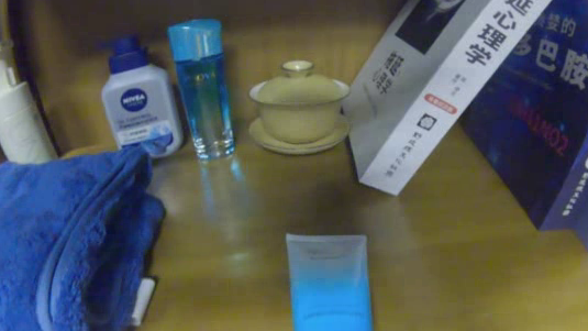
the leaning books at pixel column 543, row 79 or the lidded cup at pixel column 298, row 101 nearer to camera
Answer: The leaning books
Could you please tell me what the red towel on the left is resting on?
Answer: The towel on the left is actually blue, and it is resting on a wooden surface.
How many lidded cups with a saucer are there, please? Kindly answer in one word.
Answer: One
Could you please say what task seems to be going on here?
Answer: No clear action is visible, but the camera may be viewing the items on the wooden surface in order to pick up or arrange them.
